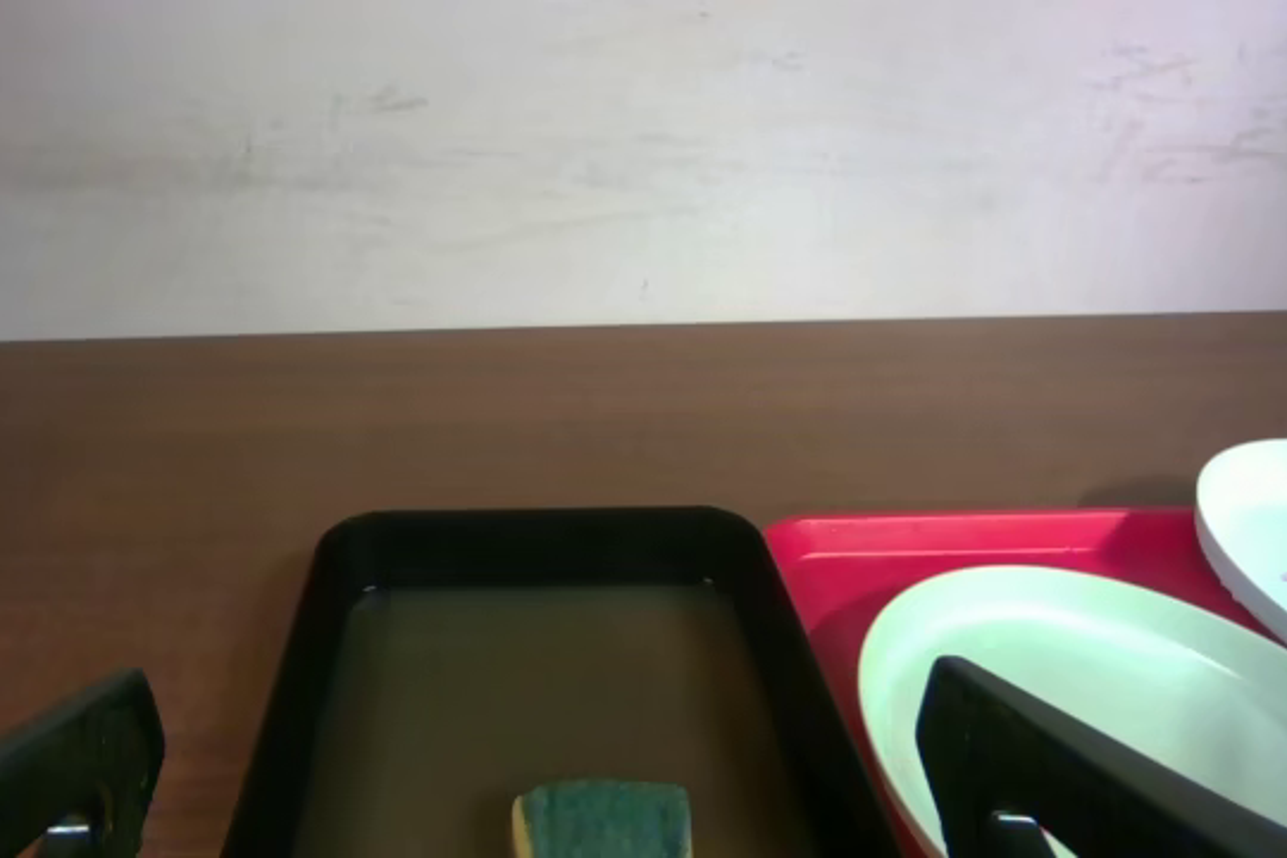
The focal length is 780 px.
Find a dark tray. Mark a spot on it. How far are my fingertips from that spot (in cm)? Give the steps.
Where the fingertips would meet: pixel (538, 705), depth ≈ 9.5 cm
Dark tray: pixel (530, 647), depth ≈ 32.5 cm
Forward = object depth − fingertip depth = 32.5 − 9.5 = 23.0 cm
Right of the fingertips ≈ -0.6 cm
Down from the fingertips ≈ 5.6 cm
Distance = √(forward² + right² + down²) = √(23.0² + (-0.6)² + 5.6²) = 23.7 cm
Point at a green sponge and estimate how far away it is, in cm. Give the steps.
Pixel: (582, 818)
Edges: (513, 818), (689, 818)
Span in the image = 689 − 513 = 176 px
Real span ≈ 5.2 cm
Depth = focal length × real span ÷ span in the image = 780 × 5.2 ÷ 176 = 23.0 cm
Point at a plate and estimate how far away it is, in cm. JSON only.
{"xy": [1133, 658], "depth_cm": 32.1}
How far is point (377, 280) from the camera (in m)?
0.614
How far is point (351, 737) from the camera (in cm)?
28.3
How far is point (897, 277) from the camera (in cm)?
63.3
